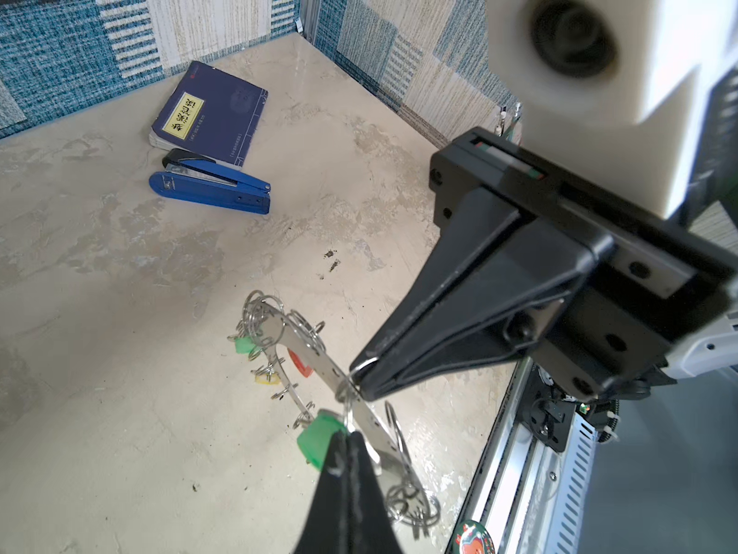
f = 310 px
Query: Not the pixel distance, the real one: how far is the spot at pixel [181, 175] from the spot at pixel [8, 69]?
1. 9 inches
2. 22 inches
3. 14 inches
Result: 1.
Query: Not the pixel distance, the real one: how far is the spot at pixel [90, 173] from the spot at pixel [477, 293]?
1. 20 inches
2. 9 inches
3. 14 inches
Result: 1.
Query: Not the pixel distance, the real one: how far is the spot at pixel [104, 535] from the spot at pixel [691, 103]?
1. 17 inches
2. 9 inches
Result: 1.
Query: I'm trying to figure out if the spot at pixel [477, 293] or the spot at pixel [8, 69] is closer to the camera. Which?
1. the spot at pixel [477, 293]
2. the spot at pixel [8, 69]
Result: 1.
Query: What's the camera depth reading for the spot at pixel [691, 103]?
1. 1 inch
2. 3 inches
Result: 2.
Query: Let me know the depth of the spot at pixel [181, 175].
1. 65 inches
2. 32 inches
3. 8 inches
4. 16 inches
Result: 4.
Query: does the spot at pixel [78, 99] sit further than 8.7 inches away from the lens
1. Yes
2. No
Result: 1.
